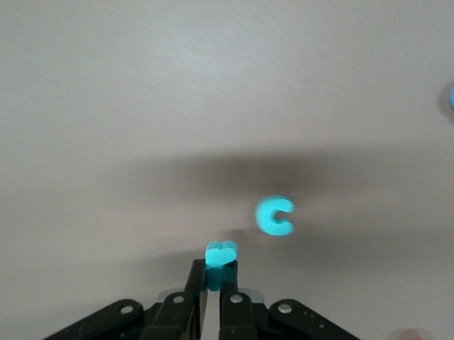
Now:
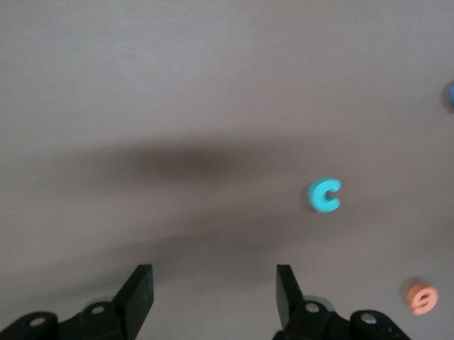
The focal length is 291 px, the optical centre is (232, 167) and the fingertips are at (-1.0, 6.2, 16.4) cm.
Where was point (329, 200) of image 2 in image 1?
[279, 222]
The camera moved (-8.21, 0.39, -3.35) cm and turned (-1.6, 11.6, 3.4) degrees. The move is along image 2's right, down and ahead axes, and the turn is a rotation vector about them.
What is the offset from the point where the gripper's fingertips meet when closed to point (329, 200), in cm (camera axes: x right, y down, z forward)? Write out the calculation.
Same point in image 1: (279, 222)
Lens distortion: small
Corrected for the turn = (279, 222) rotated by (1.6, -11.6, -3.4) degrees = (223, 212)
Parallax in x = 223 − 329 = -106 px
Pixels from centre = 223 − 232 = -9 px
Depth = (focal length × move right − pixels from centre × move ahead) / parallax = (291 × (-8.21) − (-9) × (-3.35)) / (-106) = (-2389.11 − 30.15) / (-106) = -2419.26 / (-106) = 22.8 cm
Right of the camera = (x − centre x) × depth / focal length = (329 − 232) × 22.8 / 291 = 7.6 cm
Down from the camera = (y − centre y) × depth / focal length = (200 − 167) × 22.8 / 291 = 2.6 cm
From the fingertips = (right, down, depth) − fingertips = (7.6, 2.6, 22.8) − (-1.0, 6.2, 16.4) = (8.6, -3.6, 6.4) cm
Between the fingers? no
